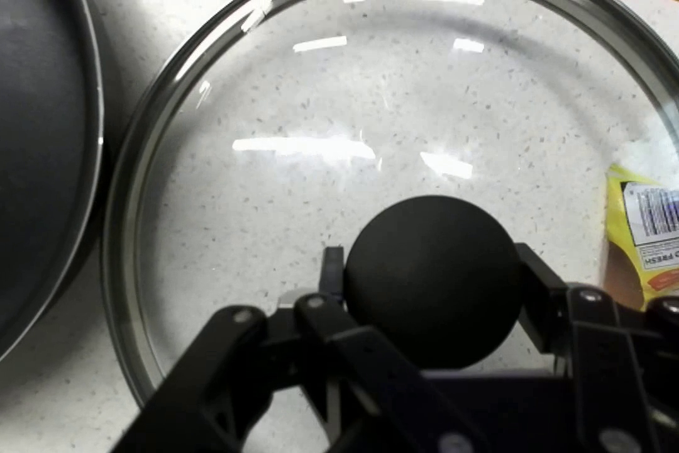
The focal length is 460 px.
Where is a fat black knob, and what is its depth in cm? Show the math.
Pixel: (434, 277)
Edge pixels: (367, 224), (508, 332)
Apparent size = sqrt((508 - 367)^2 + (332 - 224)^2) = 178 px
Physical size ≈ 5.6 cm
Distance = focal length * physical size / apparent size = 460 * 5.6 / 178 = 14.5 cm
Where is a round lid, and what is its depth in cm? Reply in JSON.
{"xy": [337, 182], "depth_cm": 24.3}
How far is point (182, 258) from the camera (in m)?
0.240
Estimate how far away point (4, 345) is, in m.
0.203
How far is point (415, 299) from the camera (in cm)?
14.5
